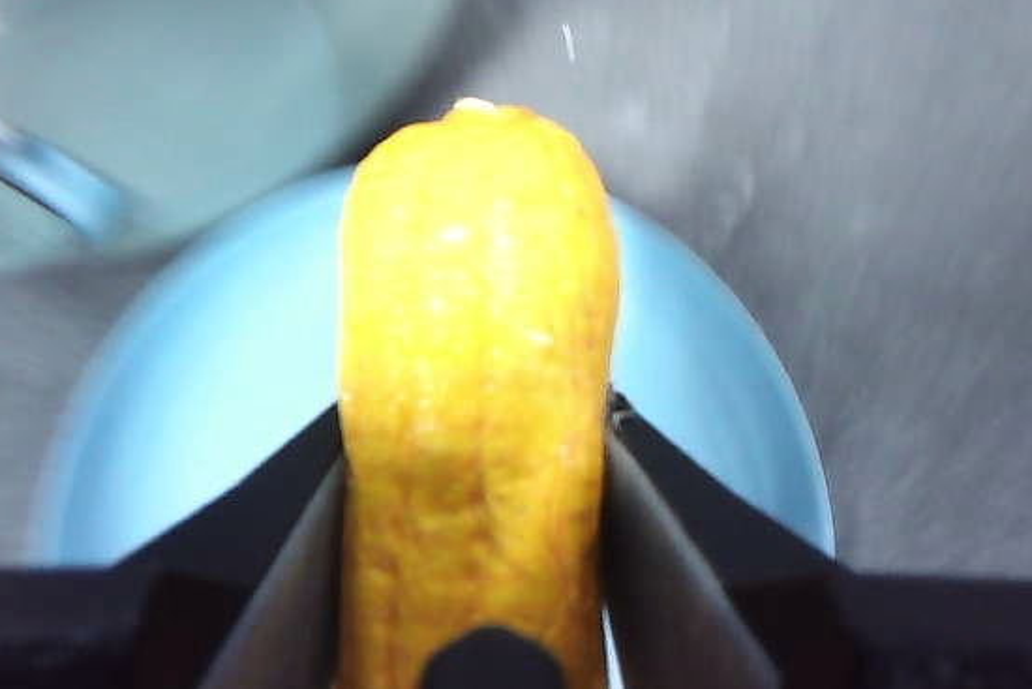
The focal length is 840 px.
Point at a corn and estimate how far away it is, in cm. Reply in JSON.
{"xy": [473, 400], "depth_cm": 9.4}
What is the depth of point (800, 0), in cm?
27.9
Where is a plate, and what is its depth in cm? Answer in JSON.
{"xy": [147, 421], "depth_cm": 24.5}
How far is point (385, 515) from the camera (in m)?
0.10
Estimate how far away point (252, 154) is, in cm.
22.3
